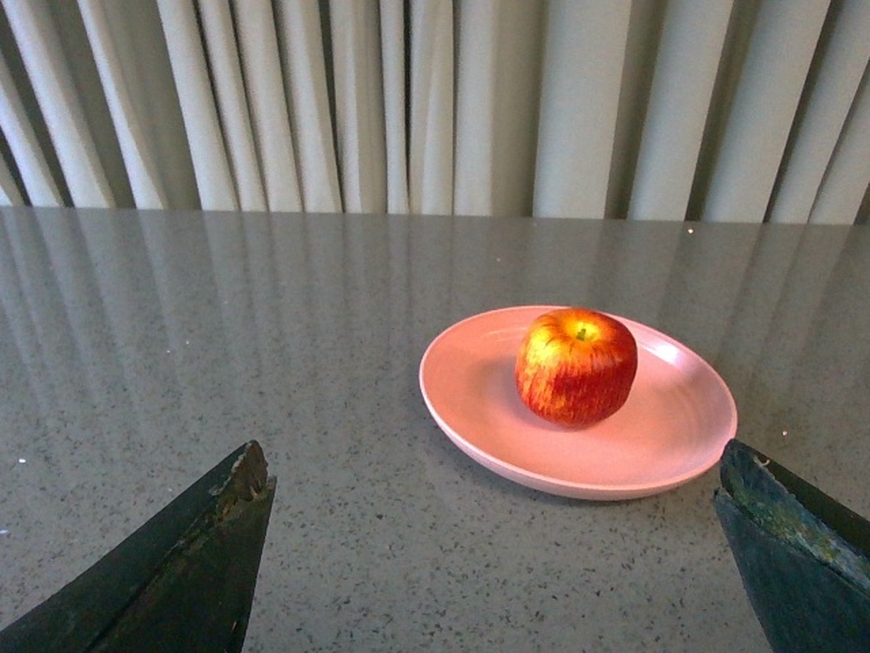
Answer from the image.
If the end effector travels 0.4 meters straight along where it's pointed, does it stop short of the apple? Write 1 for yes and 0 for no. 0
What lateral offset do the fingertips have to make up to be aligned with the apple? 0.071 meters to the right
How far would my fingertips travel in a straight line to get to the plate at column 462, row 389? 0.269 meters
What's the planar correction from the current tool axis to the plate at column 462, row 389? 0.011 meters to the right; 0.148 meters down
